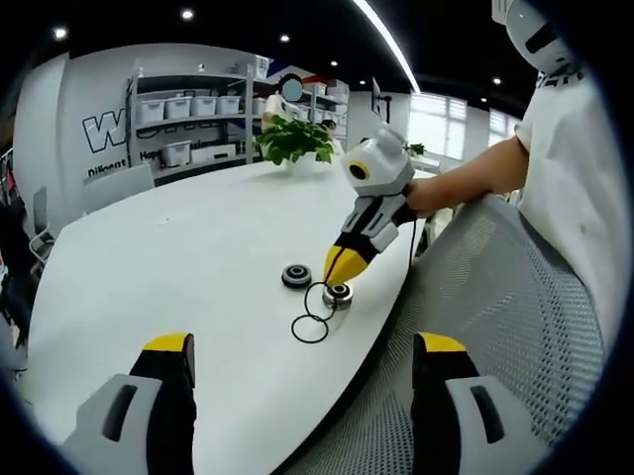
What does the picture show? A person uses a hand-held gripper with yellow tips over small round metal parts and thin black rings on a white table, with shelves of bins behind.
Tell me how far it is between the potted plant @ <292, 139> and the surface at <226, 223>. Roughly 1.8 ft
When you look at this photo, can you tell me which of the two, the surface at <175, 163> or the surface at <451, 131>, is positioned farther away from the camera that took it? The surface at <451, 131>
is the camera less than 10 ft away from the surface at <210, 167>
Yes or no? Yes
Who is nearer to the camera, the potted plant @ <292, 139> or the surface at <341, 312>? The surface at <341, 312>
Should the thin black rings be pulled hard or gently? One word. Gently
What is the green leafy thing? It is a potted plant.
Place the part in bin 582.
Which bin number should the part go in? Bin 582
